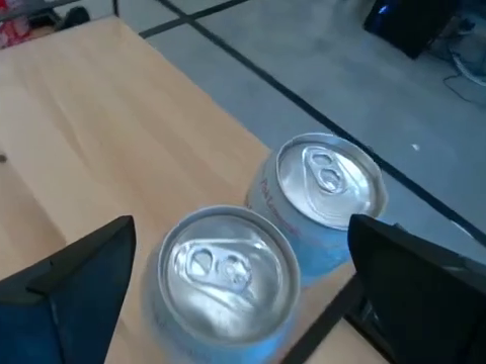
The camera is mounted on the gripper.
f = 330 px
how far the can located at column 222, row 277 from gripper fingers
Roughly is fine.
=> I estimate 2 centimetres.
